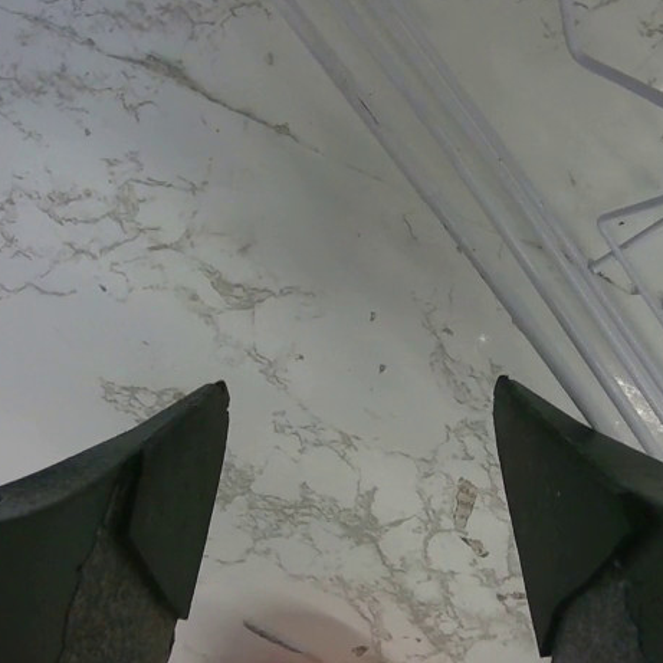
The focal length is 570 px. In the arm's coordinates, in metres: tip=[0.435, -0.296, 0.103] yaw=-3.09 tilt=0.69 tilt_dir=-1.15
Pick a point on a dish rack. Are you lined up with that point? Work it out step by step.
Dish rack: at (640, 230)
Where the gripper would land if lowered vertically: (424, 316)
Error right in the picture ≈ 0.077 m
Error up in the picture ≈ 0.036 m
Picture right, in the arm's axes = (cos(yaw), sin(yaw)) = (cos(-3.09), sin(-3.09)) = (-0.999, -0.052)
Picture up, in the arm's axes = (-sin(yaw), cos(yaw)) = (0.052, -0.999)
Move = error right × picture right + error up × picture up = 0.077 × (-0.999, -0.052) + 0.036 × (0.052, -0.999) = (-0.075, -0.040) m
Goal = tip + move = (0.435, -0.296) + (-0.075, -0.040) = (0.360, -0.336) m
Length of the move = √((-0.075)² + (-0.040)²) = 0.085 m
Lined up (within 0.02 m)? 0.085 ≥ 0.02, so no
